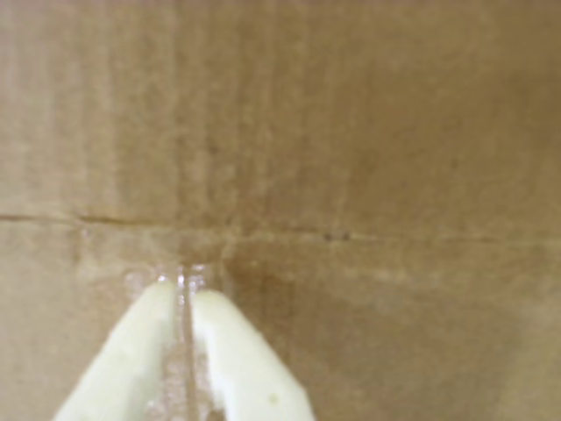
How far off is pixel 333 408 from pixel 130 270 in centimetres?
2.9

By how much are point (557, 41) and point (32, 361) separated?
0.067m

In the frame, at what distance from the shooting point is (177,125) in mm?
80

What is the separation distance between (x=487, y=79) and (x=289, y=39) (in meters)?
0.021

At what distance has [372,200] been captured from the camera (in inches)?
3.23

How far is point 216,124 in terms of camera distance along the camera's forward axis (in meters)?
0.080

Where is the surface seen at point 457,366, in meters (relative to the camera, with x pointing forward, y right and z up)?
(0.087, 0.020, -0.019)

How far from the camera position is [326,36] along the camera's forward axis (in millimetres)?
78

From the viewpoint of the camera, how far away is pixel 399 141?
8.1 cm

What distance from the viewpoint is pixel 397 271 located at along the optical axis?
84 mm

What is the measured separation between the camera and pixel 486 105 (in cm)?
7.9

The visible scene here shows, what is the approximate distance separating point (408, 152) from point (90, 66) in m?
0.035

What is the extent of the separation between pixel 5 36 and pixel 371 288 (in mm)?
48

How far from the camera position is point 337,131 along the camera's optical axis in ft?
0.263

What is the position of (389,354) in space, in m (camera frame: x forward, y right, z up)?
(0.087, 0.012, -0.018)

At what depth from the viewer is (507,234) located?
0.272ft

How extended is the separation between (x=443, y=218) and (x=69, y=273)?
0.137 feet

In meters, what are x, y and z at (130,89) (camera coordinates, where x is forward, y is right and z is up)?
(0.079, -0.016, 0.012)
